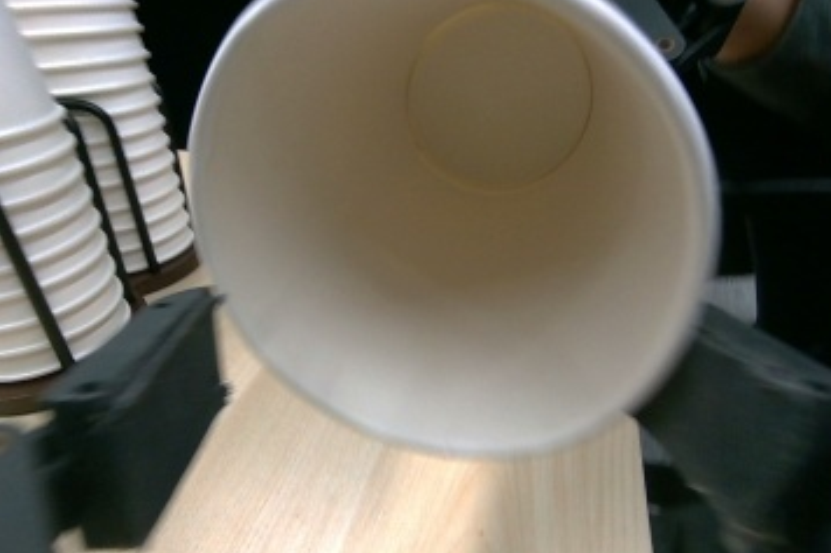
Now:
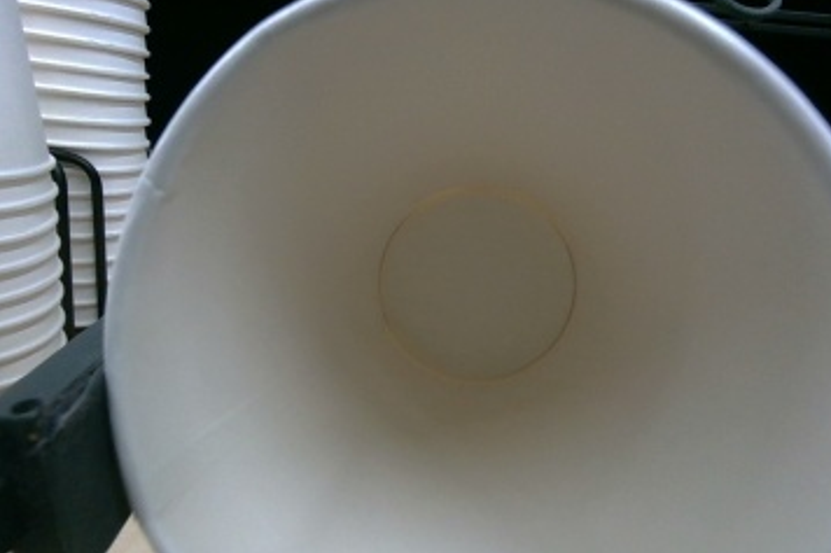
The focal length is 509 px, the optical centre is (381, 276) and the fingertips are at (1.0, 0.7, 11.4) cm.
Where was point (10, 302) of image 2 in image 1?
[60, 255]
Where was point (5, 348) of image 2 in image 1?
[68, 299]
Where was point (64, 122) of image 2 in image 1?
[62, 69]
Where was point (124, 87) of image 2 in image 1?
[112, 19]
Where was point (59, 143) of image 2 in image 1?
[63, 92]
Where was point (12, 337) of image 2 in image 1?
[72, 287]
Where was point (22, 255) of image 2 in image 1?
[59, 208]
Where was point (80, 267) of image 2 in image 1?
[117, 214]
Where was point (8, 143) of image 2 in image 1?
[13, 99]
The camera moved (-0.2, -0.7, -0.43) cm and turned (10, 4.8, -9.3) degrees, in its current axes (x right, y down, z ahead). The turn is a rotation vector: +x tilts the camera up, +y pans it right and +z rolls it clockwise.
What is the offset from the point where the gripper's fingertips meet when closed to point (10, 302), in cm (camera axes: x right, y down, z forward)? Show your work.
Same point in image 1: (60, 255)
Lens distortion: small, but there's too little parallax to triangulate reliably
Depth by eye ≈ 23.1 cm
Right of the camera ≈ -17.0 cm
Down from the camera ≈ 1.2 cm
From the fingertips = (right, down, depth) − fingertips = (-17.0, 1.2, 23.1) − (1.0, 0.7, 11.4) = (-18.0, 0.5, 11.7) cm
Between the fingers? no
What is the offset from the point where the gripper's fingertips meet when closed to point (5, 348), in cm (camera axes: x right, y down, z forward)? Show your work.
Same point in image 1: (68, 299)
Lens distortion: small, but there's too little parallax to triangulate reliably
Depth by eye ≈ 23.6 cm
Right of the camera ≈ -17.6 cm
Down from the camera ≈ 3.4 cm
From the fingertips = (right, down, depth) − fingertips = (-17.6, 3.4, 23.6) − (1.0, 0.7, 11.4) = (-18.6, 2.7, 12.2) cm
Between the fingers? no
